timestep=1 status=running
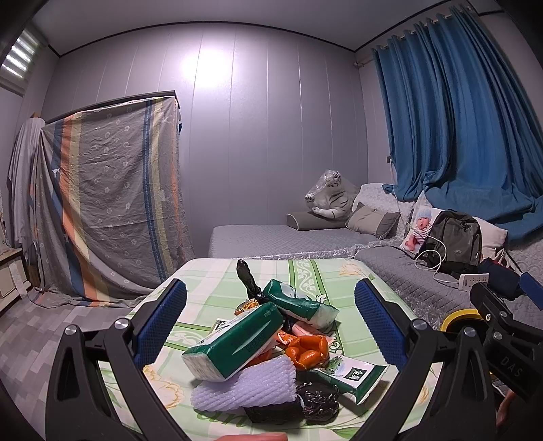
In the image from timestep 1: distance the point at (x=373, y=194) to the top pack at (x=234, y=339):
2.1 m
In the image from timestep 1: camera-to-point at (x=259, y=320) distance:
0.3 m
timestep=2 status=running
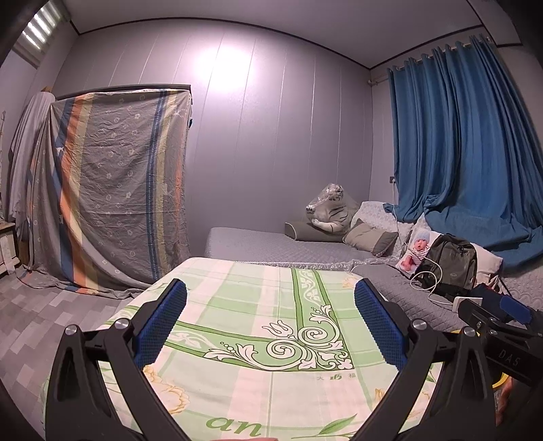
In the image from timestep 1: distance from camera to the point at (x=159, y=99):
1.2 m
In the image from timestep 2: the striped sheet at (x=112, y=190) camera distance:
1.2 m
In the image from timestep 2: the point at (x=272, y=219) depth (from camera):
2.2 m
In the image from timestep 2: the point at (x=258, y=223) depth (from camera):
2.2 m
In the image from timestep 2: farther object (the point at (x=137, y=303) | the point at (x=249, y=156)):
the point at (x=249, y=156)
